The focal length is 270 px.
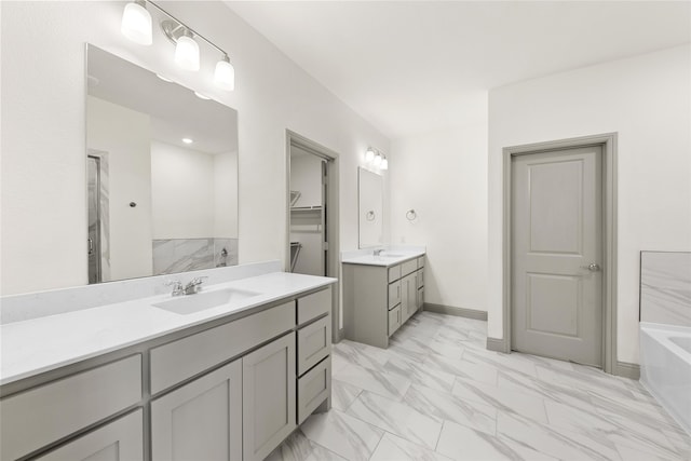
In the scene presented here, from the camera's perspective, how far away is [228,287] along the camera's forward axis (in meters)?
1.59

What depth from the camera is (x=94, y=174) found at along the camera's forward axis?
3.95ft

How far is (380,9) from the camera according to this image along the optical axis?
1778 mm

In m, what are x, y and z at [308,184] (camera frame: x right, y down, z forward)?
(-0.43, -0.54, 3.14)

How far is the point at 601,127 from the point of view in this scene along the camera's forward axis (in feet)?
7.58

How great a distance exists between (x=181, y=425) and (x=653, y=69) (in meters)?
3.83

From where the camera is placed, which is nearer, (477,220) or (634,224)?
(634,224)

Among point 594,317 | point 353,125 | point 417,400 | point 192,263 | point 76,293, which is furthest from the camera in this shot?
point 353,125

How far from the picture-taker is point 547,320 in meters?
2.60

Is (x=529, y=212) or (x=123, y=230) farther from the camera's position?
(x=529, y=212)

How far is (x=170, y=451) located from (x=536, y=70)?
354cm

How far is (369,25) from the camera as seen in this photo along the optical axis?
6.30ft

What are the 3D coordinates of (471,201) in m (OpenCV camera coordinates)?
(1.70, -0.39, 3.67)

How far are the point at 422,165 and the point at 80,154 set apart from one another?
3710 mm

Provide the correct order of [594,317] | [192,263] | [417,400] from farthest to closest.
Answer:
[594,317] → [417,400] → [192,263]

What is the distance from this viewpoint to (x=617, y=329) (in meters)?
2.27

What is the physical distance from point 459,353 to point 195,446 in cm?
239

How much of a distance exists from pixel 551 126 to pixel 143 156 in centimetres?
318

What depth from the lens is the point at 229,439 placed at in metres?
1.14

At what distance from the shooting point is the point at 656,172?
214 centimetres

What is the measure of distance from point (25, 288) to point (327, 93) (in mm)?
2629

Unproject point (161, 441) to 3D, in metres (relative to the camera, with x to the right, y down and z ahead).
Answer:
(-0.63, 0.72, 0.92)

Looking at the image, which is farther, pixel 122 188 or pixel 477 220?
pixel 477 220
